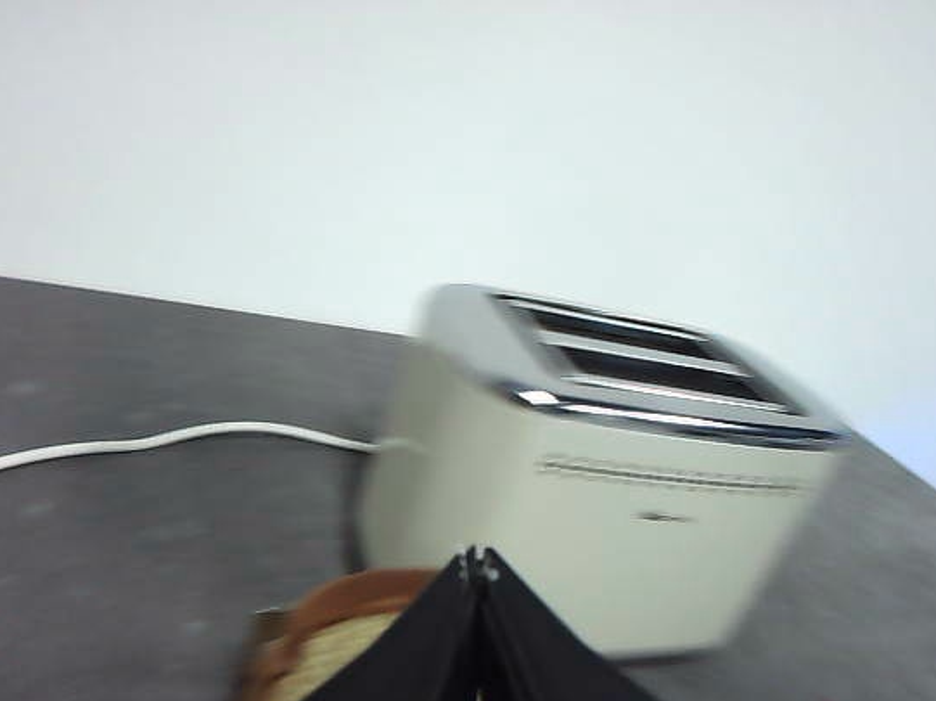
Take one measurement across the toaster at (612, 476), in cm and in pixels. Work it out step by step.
Physical span ≈ 24.1 cm
Opposite edges: (395, 396), (787, 541)
Span in the image = √((787 - 395)² + (541 - 396)²) = 418 px
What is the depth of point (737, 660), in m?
0.532
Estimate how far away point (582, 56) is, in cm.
78.5
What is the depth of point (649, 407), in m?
0.380
